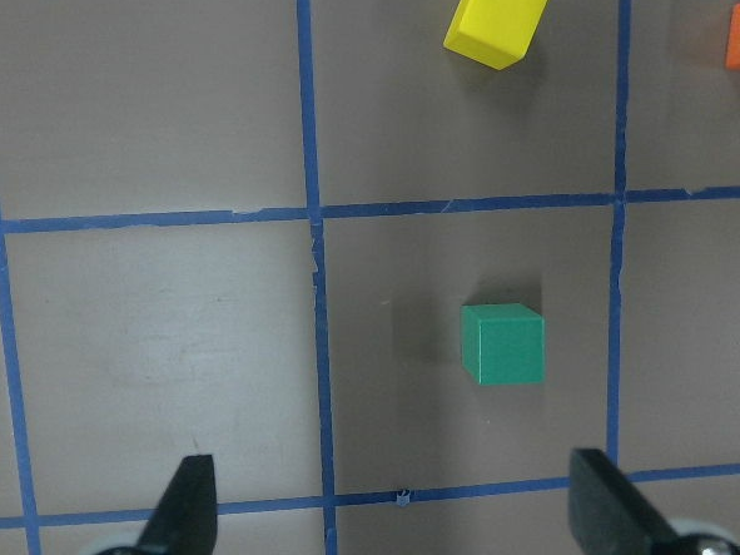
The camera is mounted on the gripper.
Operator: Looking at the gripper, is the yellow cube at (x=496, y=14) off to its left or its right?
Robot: Right
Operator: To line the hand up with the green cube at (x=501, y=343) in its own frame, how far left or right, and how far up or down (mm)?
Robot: 99 mm to the right / 34 mm down
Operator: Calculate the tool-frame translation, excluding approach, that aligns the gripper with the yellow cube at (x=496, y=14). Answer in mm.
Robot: 88 mm to the right / 192 mm up
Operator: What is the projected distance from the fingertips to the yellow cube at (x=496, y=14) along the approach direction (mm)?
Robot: Approx. 250 mm
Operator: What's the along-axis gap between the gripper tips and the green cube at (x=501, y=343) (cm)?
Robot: Approx. 25.4 cm
